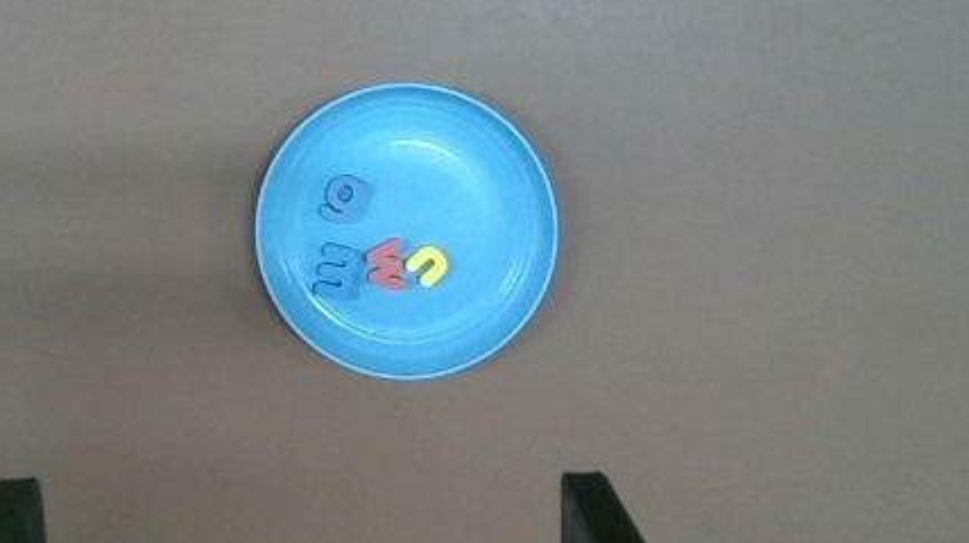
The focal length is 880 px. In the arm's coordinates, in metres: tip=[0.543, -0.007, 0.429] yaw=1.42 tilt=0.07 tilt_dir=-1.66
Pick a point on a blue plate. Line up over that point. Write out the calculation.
Blue plate: pixel (406, 204)
Spot straight below the gripper: (383, 182)
Offset right in the image ≈ 0.015 m
Offset up in the image ≈ -0.015 m
Image right, in the arm's axes = (cos(yaw), sin(yaw)) = (cos(1.42), sin(1.42)) = (0.150, 0.989)
Image up, in the arm's axes = (-sin(yaw), cos(yaw)) = (-0.989, 0.150)
Move = offset right * image right + offset up * image up = 0.015 * (0.150, 0.989) + (-0.015) * (-0.989, 0.150) = (0.017, 0.013) m
Goal = tip + move = (0.543, -0.007) + (0.017, 0.013) = (0.560, 0.006) m
Length of the move = sqrt(0.017^2 + 0.013^2) = 0.021 m
Lined up before moving (within 0.02 m)? 0.021 >= 0.02, so no
